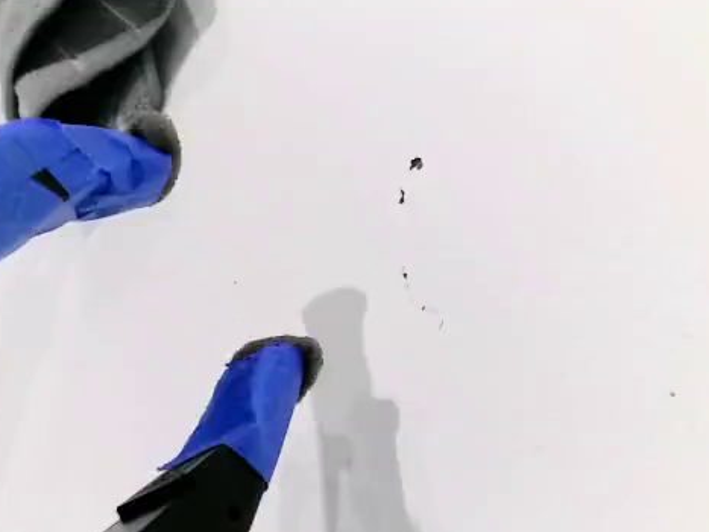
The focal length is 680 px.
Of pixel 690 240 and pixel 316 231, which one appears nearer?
pixel 690 240

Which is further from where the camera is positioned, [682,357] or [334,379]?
[334,379]

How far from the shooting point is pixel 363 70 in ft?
0.56

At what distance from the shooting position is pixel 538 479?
0.12 metres

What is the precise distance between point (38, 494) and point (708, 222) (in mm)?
204

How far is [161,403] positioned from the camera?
0.19 meters

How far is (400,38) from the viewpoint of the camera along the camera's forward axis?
166 millimetres

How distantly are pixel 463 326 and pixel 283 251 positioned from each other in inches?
2.23

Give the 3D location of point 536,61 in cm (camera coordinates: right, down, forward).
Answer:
(3.7, -4.1, 14.1)

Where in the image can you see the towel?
[85, 2]

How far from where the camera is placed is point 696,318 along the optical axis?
0.363 ft

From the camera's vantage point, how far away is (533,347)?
0.13 m

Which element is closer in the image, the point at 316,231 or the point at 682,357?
the point at 682,357

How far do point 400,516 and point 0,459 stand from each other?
169 millimetres

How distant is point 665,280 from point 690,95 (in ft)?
0.11

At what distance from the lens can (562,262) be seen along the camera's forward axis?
0.417 ft

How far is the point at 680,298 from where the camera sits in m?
0.11

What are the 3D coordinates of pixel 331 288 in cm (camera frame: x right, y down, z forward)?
(-0.5, 0.5, 16.1)
